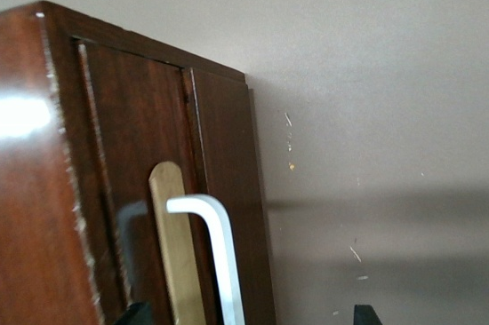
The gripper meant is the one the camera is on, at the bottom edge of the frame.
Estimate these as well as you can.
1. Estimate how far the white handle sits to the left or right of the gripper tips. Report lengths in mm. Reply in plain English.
27 mm left, more or less.
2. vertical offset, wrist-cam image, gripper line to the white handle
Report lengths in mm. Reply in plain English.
Offset is 48 mm up.
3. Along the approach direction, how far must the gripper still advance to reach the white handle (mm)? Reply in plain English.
22 mm ahead.
